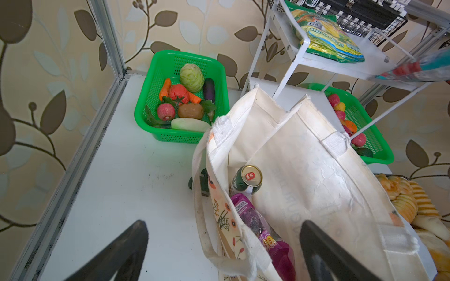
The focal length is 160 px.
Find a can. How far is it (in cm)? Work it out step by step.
Location: (247, 179)
Edge pixels: (232, 180), (262, 179)
Span in the image = sqrt((262 - 232)**2 + (180 - 179)**2) = 30 px
Real span ~ 7.2 cm
Distance from the camera = focal length * real span / span in the image = 160 * 7.2 / 30 = 38.4 cm
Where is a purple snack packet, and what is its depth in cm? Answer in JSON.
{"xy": [280, 251], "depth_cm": 25.1}
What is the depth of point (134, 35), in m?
0.564
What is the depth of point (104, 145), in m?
0.448
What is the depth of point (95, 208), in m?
0.363
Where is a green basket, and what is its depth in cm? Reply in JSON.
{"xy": [169, 61], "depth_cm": 60.9}
